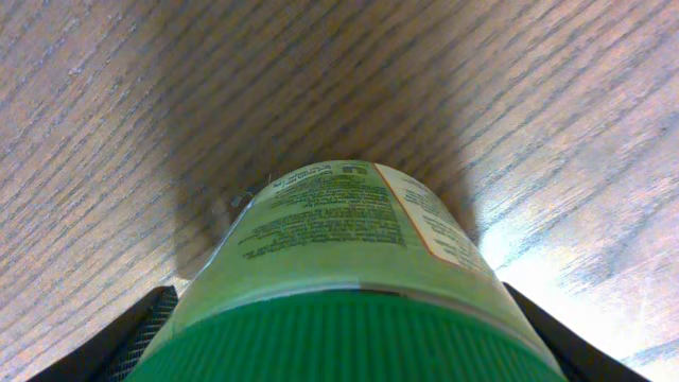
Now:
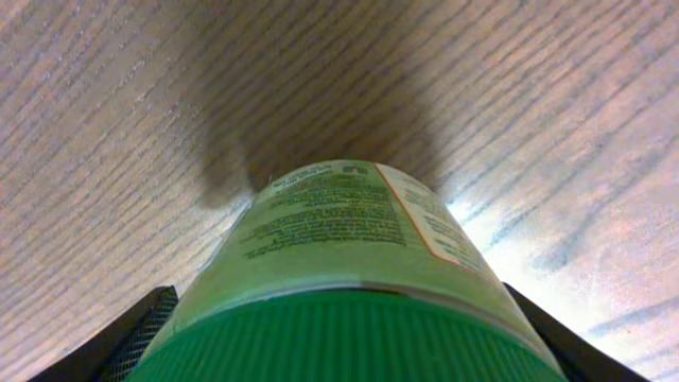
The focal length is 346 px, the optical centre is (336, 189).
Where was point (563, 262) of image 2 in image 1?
[608, 274]
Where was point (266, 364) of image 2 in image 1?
on the gripper
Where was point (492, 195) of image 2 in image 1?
[523, 193]
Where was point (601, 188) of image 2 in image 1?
[660, 183]
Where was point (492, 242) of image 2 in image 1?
[522, 250]
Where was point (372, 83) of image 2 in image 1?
[373, 48]
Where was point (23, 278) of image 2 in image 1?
out of view
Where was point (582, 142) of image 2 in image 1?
[641, 125]
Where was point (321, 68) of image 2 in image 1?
[307, 29]
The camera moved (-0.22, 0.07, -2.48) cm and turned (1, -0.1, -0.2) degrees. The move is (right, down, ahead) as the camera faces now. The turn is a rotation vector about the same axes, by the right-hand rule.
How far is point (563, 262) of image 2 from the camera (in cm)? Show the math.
Same point in image 1: (608, 274)
Lens distortion: small
With the camera's turn undone = (608, 274) rotated by (-1, 0.1, 0.2) degrees = (610, 282)
Parallax in x = 610 - 563 = 47 px
Pixels from centre = 610 - 336 = 274 px
Depth = (focal length × move right - pixels from centre × move ahead) / parallax = (346 × (-0.22) - 274 × (-2.48)) / 47 = (-76.12 - (-679.52)) / 47 = 603.4 / 47 = 12.8 cm
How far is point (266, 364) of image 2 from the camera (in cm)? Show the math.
Same point in image 1: it moves with the camera, so can't triangulate
Estimated depth ≈ 4.4 cm
